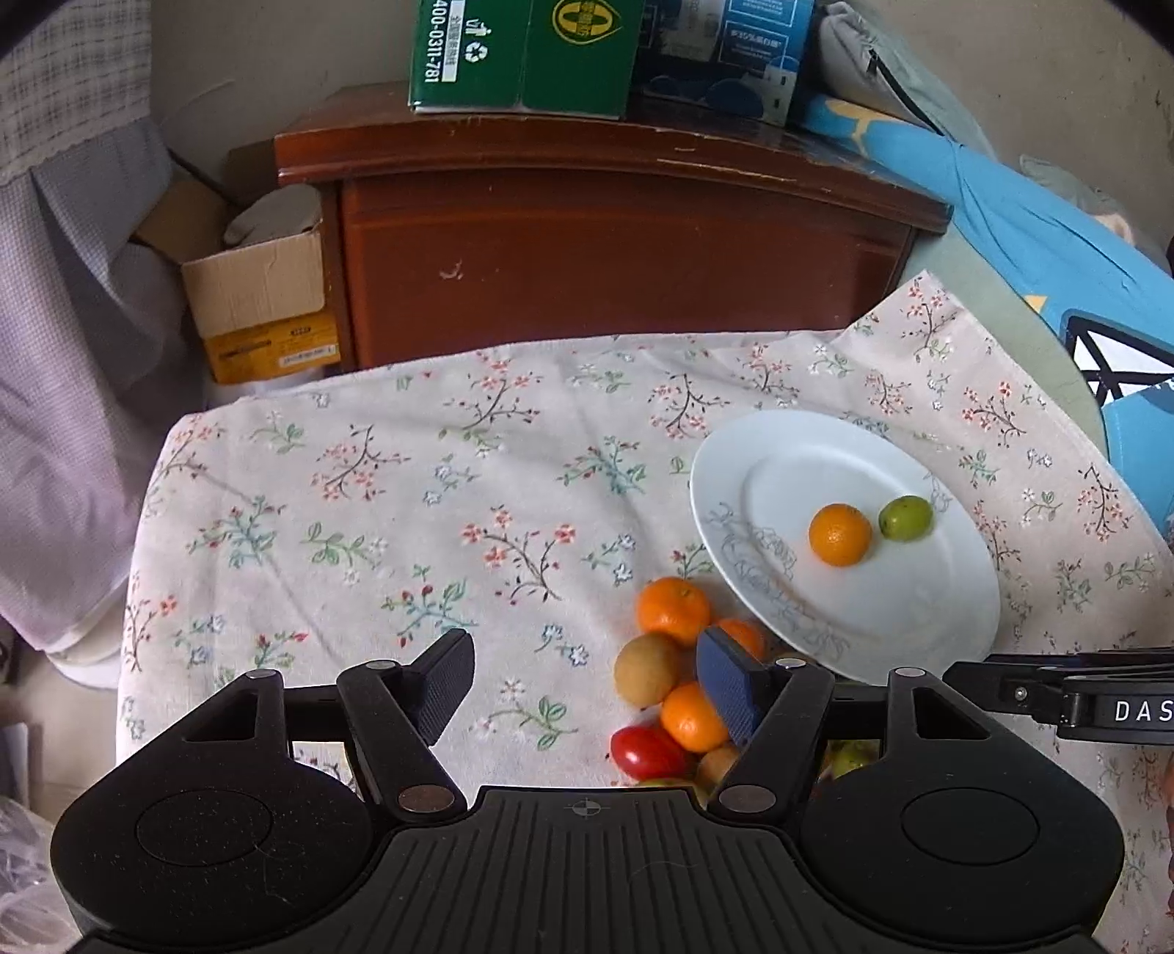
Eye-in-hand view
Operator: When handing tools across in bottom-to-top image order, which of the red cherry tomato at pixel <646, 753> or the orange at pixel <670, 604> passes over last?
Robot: The orange
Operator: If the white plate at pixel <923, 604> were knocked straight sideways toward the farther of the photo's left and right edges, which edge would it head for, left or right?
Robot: Left
